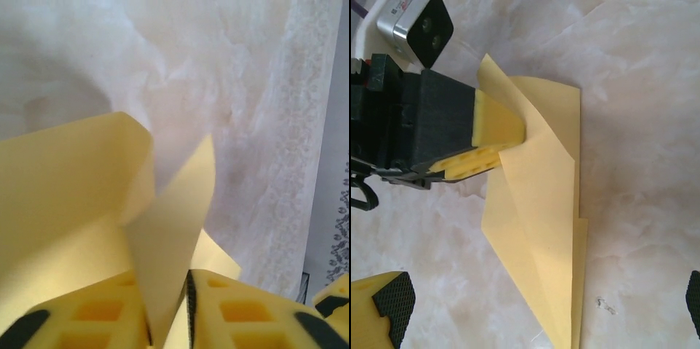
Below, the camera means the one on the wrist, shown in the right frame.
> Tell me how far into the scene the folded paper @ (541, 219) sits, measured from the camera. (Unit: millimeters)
181
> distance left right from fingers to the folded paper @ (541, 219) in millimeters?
left 5
